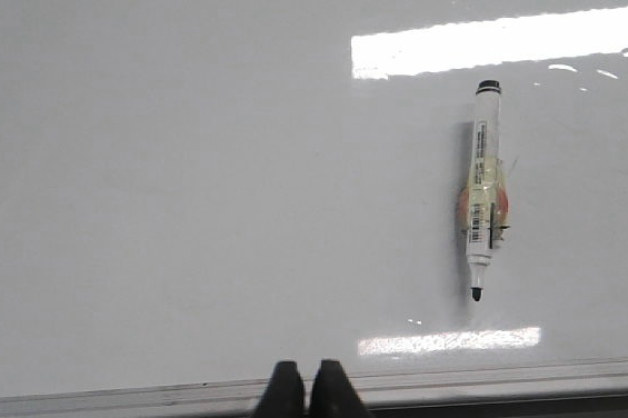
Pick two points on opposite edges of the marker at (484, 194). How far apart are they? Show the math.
Actual size ≈ 12.0 cm
Endpoints: (484, 81), (484, 274)
Apparent size = 274 - 81 = 193 px
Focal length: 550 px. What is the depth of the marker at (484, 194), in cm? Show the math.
Distance from the camera = focal length · actual size / apparent size = 550 · 12.0 / 193 = 34.2 cm
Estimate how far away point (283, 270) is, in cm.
34.0
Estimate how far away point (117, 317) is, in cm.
33.4
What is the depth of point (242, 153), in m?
0.363
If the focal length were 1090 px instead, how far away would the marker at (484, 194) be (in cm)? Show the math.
Distance from the camera = focal length · actual size / apparent size = 1090 · 12.0 / 193 = 67.8 cm
